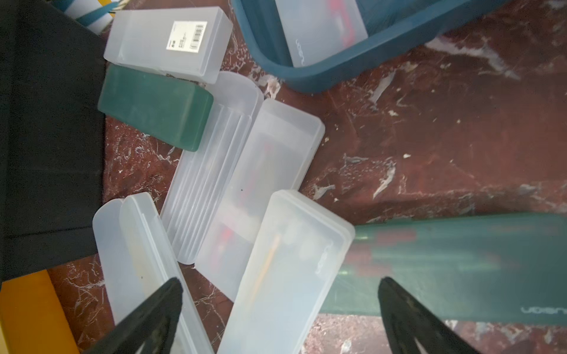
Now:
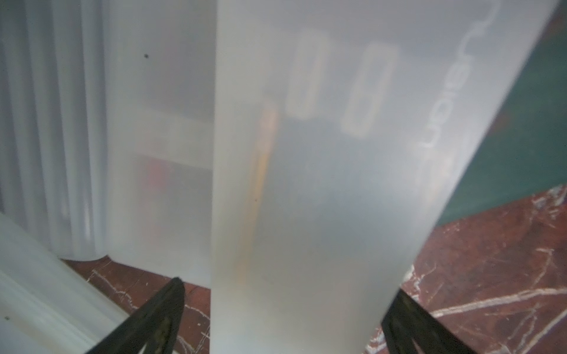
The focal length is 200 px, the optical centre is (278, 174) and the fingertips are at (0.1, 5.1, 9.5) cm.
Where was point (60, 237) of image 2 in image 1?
[175, 248]
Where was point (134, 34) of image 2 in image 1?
[240, 180]
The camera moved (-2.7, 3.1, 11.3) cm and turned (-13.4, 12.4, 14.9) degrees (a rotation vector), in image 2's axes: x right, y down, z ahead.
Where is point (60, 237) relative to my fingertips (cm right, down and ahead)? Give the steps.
Match in image 1: (175, 248)
Lens distortion: small
With the camera's turn undone = (175, 248) rotated by (13.4, -12.4, -14.9) degrees = (143, 235)
Shift in x = 143 - 60 = 83 px
Pixels from centre = 143 - 278 = -135 px
Depth = (focal length · move right - pixels from centre · move ahead) / shift = (200 · (-2.7) - (-135) · 11.3) / 83 = (-540 - (-1525.5)) / 83 = 985.5 / 83 = 11.9 cm
Right of the camera ≈ -13.0 cm
Down from the camera ≈ 3.5 cm
From the fingertips = (right, down, depth) - fingertips = (-13.0, 3.5, 11.9) - (0.1, 5.1, 9.5) = (-13.1, -1.6, 2.4) cm
Would the fingertips close on that exact spot? no
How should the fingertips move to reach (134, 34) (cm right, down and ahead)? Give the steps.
Match in image 1: (240, 180)
Lens distortion: small, but non-square pixels can throw off triangulation
Depth ≈ 8.6 cm
Right of the camera ≈ -6.2 cm
Down from the camera ≈ -5.7 cm
From the fingertips = (right, down, depth) - fingertips = (-6.2, -5.7, 8.6) - (0.1, 5.1, 9.5) = (-6.3, -10.8, -0.9) cm
Would the fingertips close on that exact spot? no
